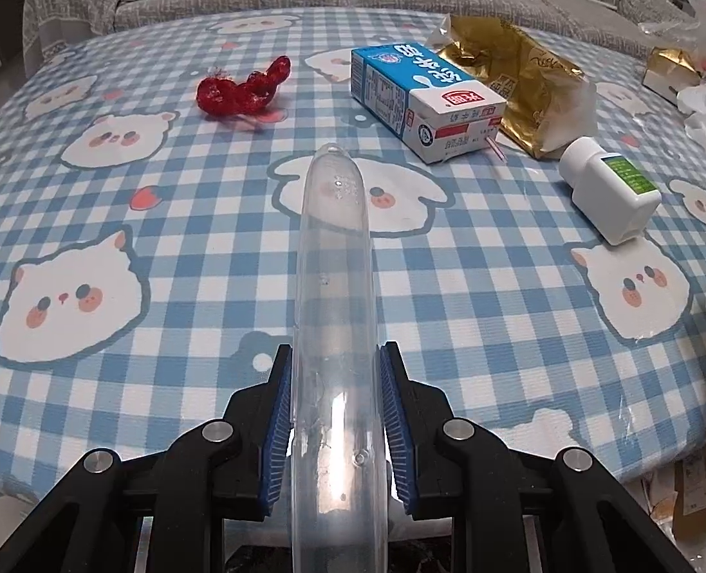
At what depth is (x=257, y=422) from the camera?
0.083 meters

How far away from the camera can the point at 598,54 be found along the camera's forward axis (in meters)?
0.480

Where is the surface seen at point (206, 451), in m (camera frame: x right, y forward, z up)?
(-0.029, 0.071, -0.033)

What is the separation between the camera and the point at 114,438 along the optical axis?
0.139 m

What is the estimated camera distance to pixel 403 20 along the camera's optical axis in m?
0.448

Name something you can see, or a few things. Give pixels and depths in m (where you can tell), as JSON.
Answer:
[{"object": "clear plastic lid", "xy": [335, 330]}, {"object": "checked tablecloth", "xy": [145, 241], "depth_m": 0.202}, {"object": "blue milk carton", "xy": [422, 98], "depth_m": 0.227}, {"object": "gold paper bag", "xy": [525, 74], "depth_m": 0.258}, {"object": "green label", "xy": [630, 174], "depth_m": 0.199}, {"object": "red wrapper", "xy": [243, 89], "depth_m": 0.264}]

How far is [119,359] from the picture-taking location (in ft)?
0.527

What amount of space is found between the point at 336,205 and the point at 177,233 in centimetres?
11.1

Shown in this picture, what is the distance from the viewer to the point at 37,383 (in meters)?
0.147

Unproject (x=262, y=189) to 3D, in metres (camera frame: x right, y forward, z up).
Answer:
(-0.055, 0.230, 0.058)

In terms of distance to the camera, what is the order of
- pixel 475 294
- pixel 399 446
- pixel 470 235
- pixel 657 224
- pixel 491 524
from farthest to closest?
pixel 657 224
pixel 470 235
pixel 475 294
pixel 399 446
pixel 491 524

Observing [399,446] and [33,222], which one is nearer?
[399,446]

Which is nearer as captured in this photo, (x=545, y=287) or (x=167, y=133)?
(x=545, y=287)

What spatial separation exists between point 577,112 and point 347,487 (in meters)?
0.285

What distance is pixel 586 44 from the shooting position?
501 mm

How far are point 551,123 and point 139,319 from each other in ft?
0.968

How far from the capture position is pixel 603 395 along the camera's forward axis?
0.162 metres

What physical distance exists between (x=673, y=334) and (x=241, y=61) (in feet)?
1.430
